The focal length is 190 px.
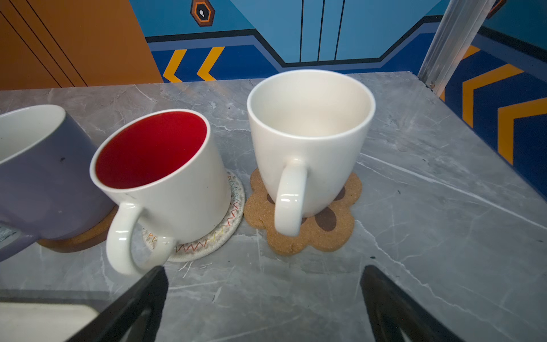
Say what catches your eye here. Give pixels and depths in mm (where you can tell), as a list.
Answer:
- red-lined cup (165,177)
- plain white cup (308,133)
- paw coaster (313,236): 171 mm
- whitish coaster (213,246): 172 mm

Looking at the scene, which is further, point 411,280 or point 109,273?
point 109,273

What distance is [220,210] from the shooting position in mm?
171

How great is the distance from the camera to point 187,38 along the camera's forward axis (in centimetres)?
39.5

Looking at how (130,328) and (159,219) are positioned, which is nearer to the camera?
(130,328)

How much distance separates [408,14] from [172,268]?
515 mm

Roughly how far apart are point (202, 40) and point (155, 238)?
37.4 cm

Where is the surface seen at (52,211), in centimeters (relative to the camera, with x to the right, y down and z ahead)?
(-17.7, 3.5, 15.8)

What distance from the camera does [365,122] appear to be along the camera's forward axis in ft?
0.342

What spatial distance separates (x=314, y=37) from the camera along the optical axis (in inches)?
15.00

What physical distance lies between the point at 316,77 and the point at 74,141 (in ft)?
0.685

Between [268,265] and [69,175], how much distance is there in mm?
181

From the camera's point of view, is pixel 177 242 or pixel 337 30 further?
pixel 337 30

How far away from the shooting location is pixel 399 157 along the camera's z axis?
0.234 metres

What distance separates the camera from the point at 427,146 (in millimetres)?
242

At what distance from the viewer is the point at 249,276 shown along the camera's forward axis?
0.526 feet

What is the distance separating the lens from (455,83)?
36.0 centimetres

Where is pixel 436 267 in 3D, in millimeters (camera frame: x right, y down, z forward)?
(137, 77, 154)
